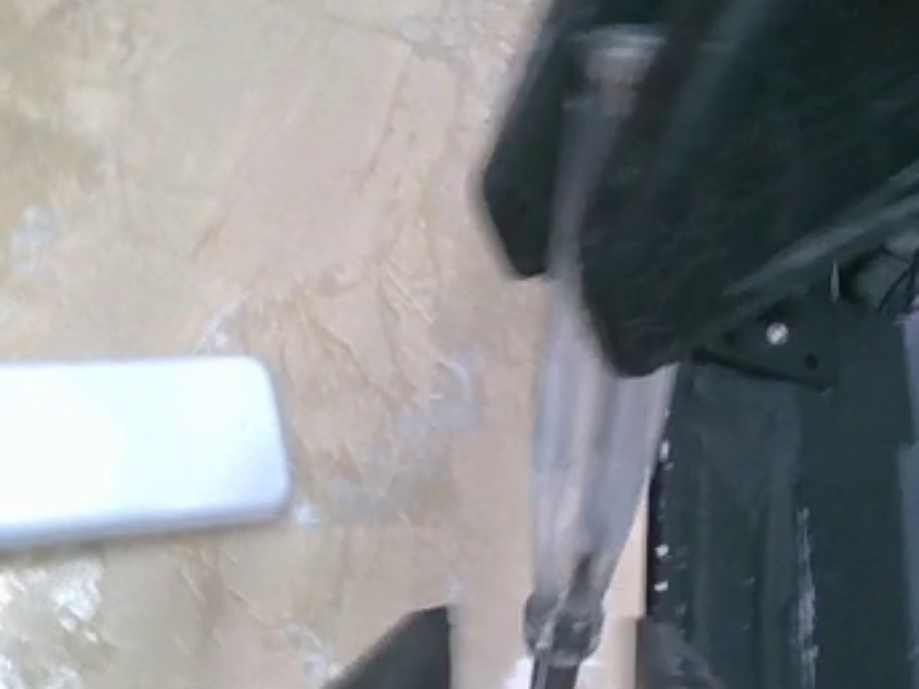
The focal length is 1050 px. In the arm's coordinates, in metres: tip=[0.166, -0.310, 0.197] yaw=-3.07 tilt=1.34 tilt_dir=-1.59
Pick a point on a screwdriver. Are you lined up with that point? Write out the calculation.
Screwdriver: pixel (594, 420)
Where the gripper would land, going straight down: (539, 642)
Offset right in the picture ≈ -0.012 m (measured parallel to the ground, though from here the point appears right of the landing spot)
Offset up in the picture ≈ 0.007 m
Picture right, in the arm's axes = (cos(yaw), sin(yaw)) = (cos(-3.07), sin(-3.07)) = (-0.997, -0.072)
Picture up, in the arm's axes = (-sin(yaw), cos(yaw)) = (0.072, -0.997)
Move = offset right × picture right + offset up × picture up = -0.012 × (-0.997, -0.072) + 0.007 × (0.072, -0.997) = (0.012, -0.006) m
Target = tip + move = (0.166, -0.310) + (0.012, -0.006) = (0.178, -0.316) m
Distance to move = √(0.012² + (-0.006)²) = 0.013 m
Lined up (within 0.02 m)? 0.013 < 0.02, so yes
